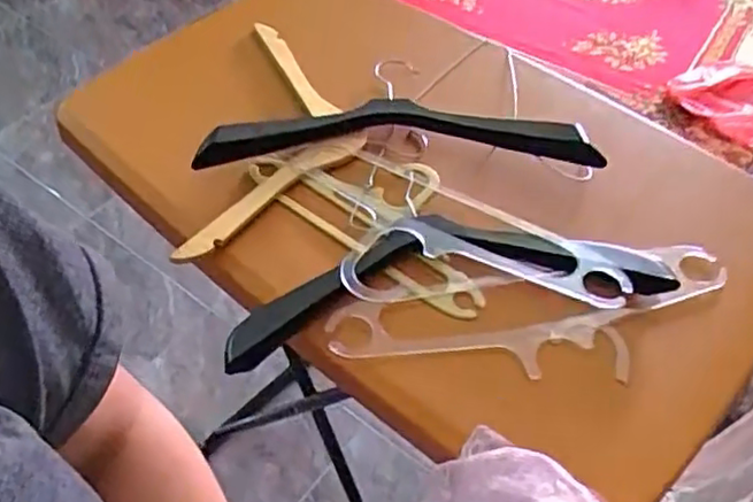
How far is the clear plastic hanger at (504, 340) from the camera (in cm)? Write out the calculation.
Edges: (328, 350), (727, 280)
Actual span ≈ 36.6 cm
Apparent span = sqrt((727 - 328)^2 + (350 - 280)^2) = 405 px
Focal length ≈ 740 px
Distance from the camera = focal length * actual span / apparent span = 740 * 36.6 / 405 = 66.9 cm
